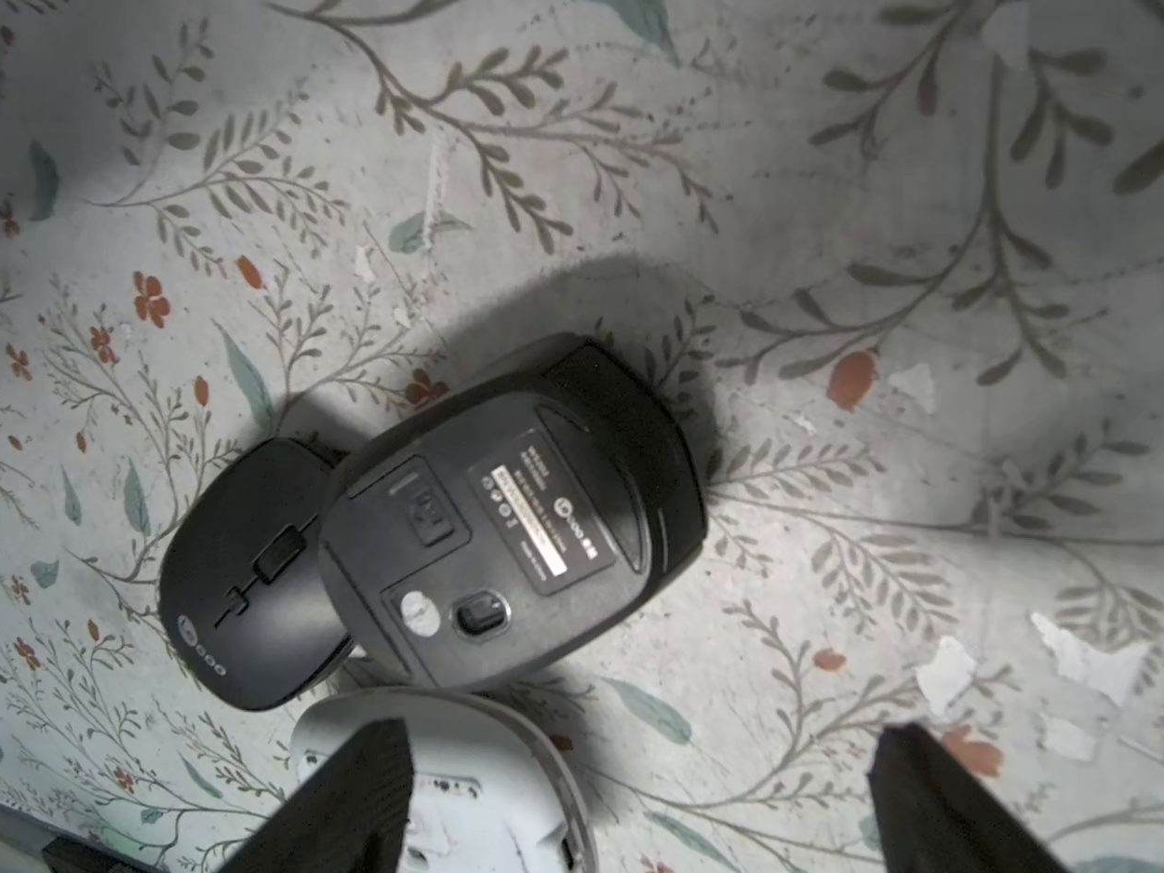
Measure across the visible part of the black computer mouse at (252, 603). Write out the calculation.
Actual span ≈ 7.2 cm
Opposite edges: (238, 459), (263, 709)
Apparent span = sqrt((263 - 238)^2 + (709 - 459)^2) = 251 px
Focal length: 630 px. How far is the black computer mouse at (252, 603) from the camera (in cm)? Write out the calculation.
Distance = focal length * actual span / apparent span = 630 * 7.2 / 251 = 18.1 cm
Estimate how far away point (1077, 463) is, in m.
0.109
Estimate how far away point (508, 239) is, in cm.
13.8
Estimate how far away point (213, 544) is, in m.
0.174
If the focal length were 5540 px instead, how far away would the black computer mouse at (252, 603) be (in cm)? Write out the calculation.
Distance = focal length * actual span / apparent span = 5540 * 7.2 / 251 = 158.9 cm
